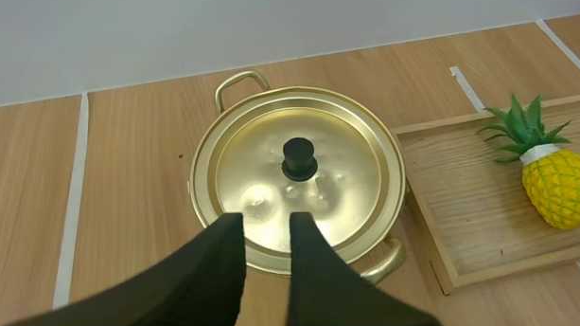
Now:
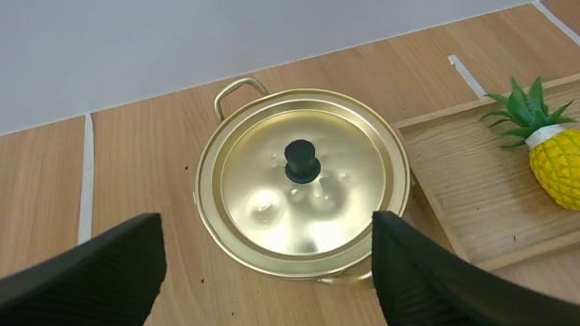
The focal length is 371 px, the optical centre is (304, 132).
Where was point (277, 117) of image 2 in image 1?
[277, 112]
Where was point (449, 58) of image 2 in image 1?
[451, 69]
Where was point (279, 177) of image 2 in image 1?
[275, 173]
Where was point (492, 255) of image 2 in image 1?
[479, 267]
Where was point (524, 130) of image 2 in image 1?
[520, 146]
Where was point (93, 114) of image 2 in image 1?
[89, 93]
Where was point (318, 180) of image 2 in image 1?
[314, 179]
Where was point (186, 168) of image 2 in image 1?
[181, 156]
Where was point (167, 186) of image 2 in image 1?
[160, 172]
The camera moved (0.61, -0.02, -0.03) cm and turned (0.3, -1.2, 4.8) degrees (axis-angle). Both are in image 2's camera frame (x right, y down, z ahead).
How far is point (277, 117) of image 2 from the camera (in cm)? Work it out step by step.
Match in image 1: (277, 112)
Lens distortion: small
Corrected for the turn = (277, 112) rotated by (-0.3, 1.2, -4.8) degrees = (283, 116)
Parallax in x = 283 - 277 = 6 px, too small to triangulate
Estimated depth ~ 33.6 cm
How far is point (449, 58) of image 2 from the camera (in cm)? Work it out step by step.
Match in image 1: (451, 69)
Lens distortion: small
Corrected for the turn = (451, 69) rotated by (-0.3, 1.2, -4.8) degrees = (454, 58)
Parallax in x = 454 - 449 = 5 px, too small to triangulate
Estimated depth ~ 46.5 cm
